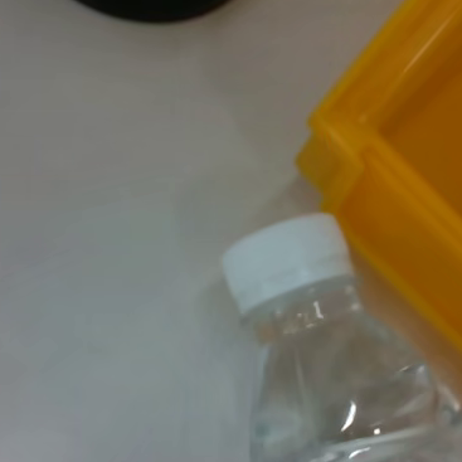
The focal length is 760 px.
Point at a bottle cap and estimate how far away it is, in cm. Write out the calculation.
Location: (300, 252)
Opposite edges: (273, 226), (296, 288)
Size in pixels = √((296 - 273)² + (288 - 226)²) = 66 px
Actual size ≈ 1.8 cm
Distance = focal length · actual size / size in pixels = 760 · 1.8 / 66 = 20.7 cm
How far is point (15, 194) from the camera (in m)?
0.216
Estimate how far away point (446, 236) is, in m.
0.186
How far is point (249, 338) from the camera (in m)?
0.222
